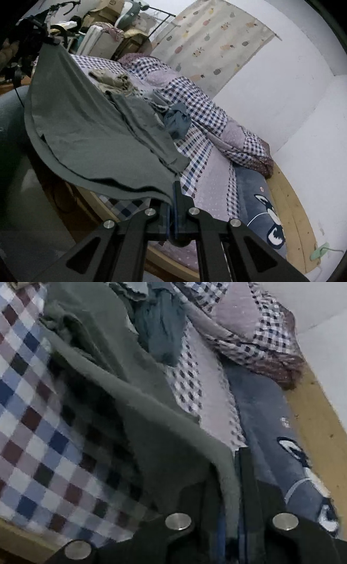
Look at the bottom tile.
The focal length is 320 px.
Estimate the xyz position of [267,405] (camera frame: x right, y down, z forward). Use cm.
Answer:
(41.2, -7.1, 137.7)

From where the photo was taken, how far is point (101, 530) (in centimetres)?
44.2

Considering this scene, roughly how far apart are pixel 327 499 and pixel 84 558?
1133 millimetres

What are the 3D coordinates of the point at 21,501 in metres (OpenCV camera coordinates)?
(-0.189, 0.100, 0.361)

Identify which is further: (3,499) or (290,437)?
(290,437)

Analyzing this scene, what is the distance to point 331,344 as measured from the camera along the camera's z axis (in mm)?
1707

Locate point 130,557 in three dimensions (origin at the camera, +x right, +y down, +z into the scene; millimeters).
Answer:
(-11, 33, 74)

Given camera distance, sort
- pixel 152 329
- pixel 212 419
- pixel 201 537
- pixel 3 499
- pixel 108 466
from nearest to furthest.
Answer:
pixel 201 537 < pixel 3 499 < pixel 108 466 < pixel 152 329 < pixel 212 419

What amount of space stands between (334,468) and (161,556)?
141.2 centimetres

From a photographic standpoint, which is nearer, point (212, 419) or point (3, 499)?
point (3, 499)

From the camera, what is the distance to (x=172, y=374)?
2.851 feet

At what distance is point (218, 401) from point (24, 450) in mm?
890

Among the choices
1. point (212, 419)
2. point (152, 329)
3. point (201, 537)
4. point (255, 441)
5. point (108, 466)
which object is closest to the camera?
point (201, 537)

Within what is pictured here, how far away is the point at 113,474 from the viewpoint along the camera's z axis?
18.27 inches

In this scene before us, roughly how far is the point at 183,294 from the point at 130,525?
0.925 m

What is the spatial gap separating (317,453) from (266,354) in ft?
1.694

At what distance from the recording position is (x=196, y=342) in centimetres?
122.6

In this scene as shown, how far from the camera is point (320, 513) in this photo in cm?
96.0

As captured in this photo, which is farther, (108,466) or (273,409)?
(273,409)

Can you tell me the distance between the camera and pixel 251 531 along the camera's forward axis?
0.265 ft

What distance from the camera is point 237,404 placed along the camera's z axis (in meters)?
1.382

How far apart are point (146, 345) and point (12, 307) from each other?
1.238 feet

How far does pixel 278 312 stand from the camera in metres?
1.476
